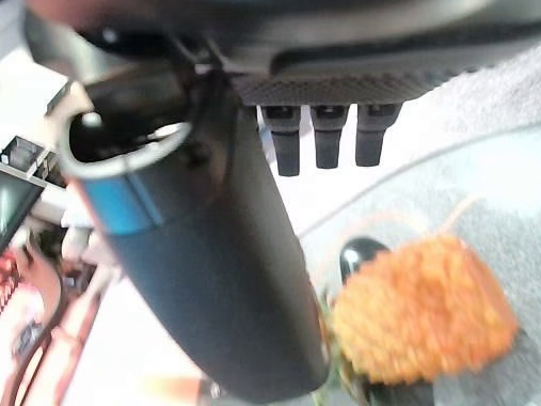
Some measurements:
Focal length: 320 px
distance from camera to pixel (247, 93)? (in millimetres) 72
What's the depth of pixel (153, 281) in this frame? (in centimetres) 5.8
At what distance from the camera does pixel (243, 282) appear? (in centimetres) 6.3
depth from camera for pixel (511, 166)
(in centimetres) 24.2
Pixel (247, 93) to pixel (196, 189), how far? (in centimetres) 3.1
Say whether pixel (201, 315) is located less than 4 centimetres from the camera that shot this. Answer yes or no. no
